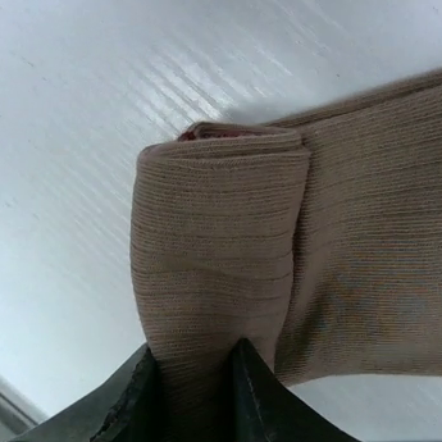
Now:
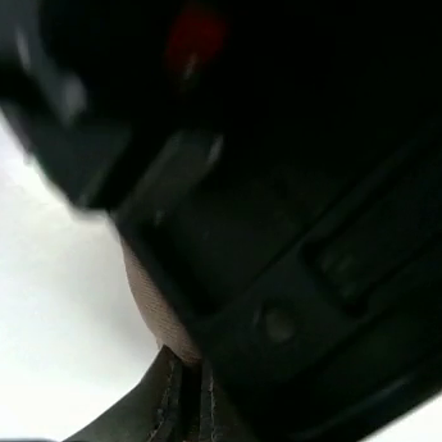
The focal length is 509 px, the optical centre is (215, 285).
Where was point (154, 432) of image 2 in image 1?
on the gripper
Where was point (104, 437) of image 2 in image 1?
on the gripper
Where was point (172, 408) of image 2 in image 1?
on the gripper
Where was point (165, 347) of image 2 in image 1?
on the gripper
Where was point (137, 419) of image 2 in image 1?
on the gripper
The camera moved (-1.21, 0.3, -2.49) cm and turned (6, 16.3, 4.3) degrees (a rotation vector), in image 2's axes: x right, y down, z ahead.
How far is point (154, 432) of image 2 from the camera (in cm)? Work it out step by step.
Same point in image 1: it moves with the camera, so can't triangulate
Depth by eye ≈ 8.2 cm
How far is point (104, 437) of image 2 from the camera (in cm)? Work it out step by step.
Same point in image 1: it moves with the camera, so can't triangulate
Depth by eye ≈ 7.8 cm
